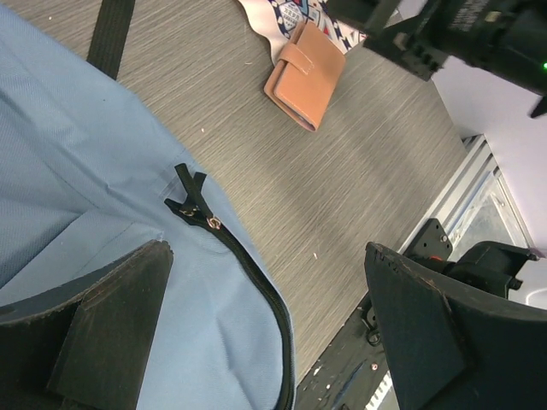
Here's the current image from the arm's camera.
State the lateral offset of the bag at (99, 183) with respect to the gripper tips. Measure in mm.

118 mm to the left

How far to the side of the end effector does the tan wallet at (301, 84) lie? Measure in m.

0.035 m to the right

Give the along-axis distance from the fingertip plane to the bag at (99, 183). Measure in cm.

Approximately 8.2 cm

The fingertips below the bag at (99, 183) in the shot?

Yes

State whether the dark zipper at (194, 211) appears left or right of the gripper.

Left

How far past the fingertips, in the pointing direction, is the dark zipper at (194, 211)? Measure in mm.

Approximately 85 mm

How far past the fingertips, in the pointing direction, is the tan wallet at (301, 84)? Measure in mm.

Approximately 260 mm

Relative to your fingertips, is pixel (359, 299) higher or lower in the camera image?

Lower

